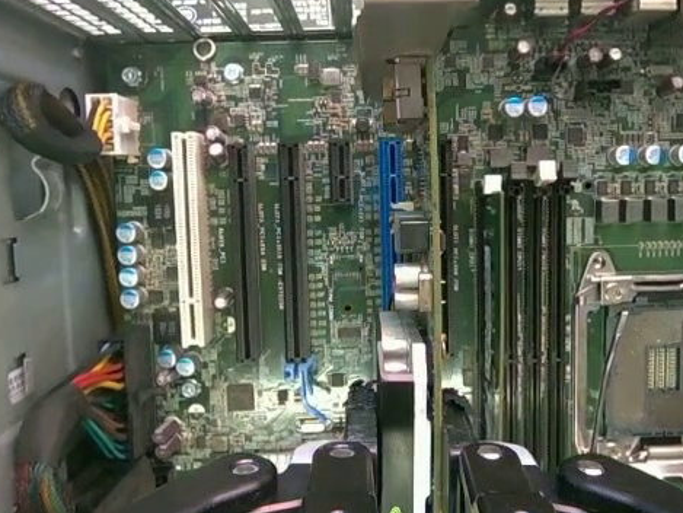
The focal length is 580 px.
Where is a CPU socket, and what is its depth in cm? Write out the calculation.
Pixel: (663, 394)
Endpoints: (662, 275), (664, 460)
Span in the image = sqrt((664 - 662)^2 + (460 - 275)^2) = 185 px
Physical span ≈ 8.0 cm
Depth = focal length * physical span / span in the image = 580 * 8.0 / 185 = 25.1 cm
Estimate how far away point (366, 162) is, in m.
0.238
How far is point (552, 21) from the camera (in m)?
0.228
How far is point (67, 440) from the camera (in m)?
0.185
